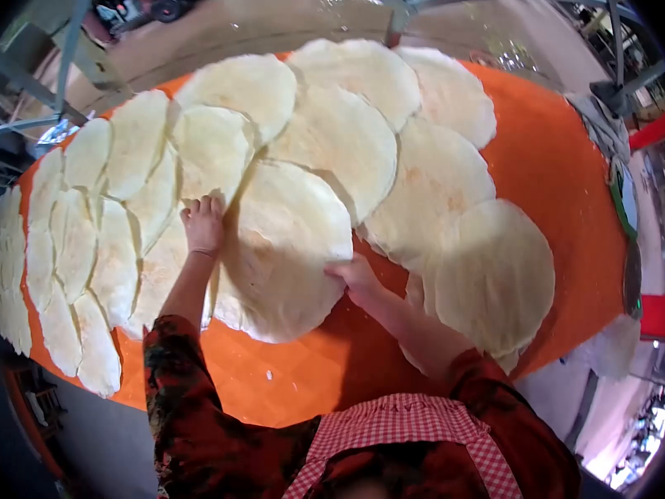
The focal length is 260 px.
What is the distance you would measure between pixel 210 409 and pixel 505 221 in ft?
2.34

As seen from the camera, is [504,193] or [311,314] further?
[504,193]

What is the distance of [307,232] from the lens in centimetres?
50.8

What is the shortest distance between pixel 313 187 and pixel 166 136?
1.407 ft

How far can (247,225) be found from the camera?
506 mm

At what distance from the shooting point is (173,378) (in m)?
0.24

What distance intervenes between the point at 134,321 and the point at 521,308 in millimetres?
999

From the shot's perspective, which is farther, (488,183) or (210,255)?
(488,183)

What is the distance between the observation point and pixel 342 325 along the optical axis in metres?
0.52

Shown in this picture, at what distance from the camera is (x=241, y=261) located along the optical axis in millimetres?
502

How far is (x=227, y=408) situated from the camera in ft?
1.62

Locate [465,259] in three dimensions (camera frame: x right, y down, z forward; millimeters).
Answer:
(301, 23, 524)

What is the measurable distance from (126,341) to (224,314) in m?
0.34

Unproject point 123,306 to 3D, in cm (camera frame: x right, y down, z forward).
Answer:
(-53.8, 14.6, 48.3)

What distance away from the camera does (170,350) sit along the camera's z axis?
0.866 feet

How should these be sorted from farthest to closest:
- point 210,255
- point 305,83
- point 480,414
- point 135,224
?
point 305,83, point 135,224, point 210,255, point 480,414

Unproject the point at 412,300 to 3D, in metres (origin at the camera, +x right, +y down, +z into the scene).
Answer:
(0.171, 0.108, 0.522)

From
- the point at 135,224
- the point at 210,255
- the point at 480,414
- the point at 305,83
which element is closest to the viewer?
the point at 480,414

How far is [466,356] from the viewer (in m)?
0.34

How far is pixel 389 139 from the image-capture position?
1.751ft

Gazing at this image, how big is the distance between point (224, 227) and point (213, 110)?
12.39 inches

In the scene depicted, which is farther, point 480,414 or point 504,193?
point 504,193

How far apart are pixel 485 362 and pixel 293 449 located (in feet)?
0.99
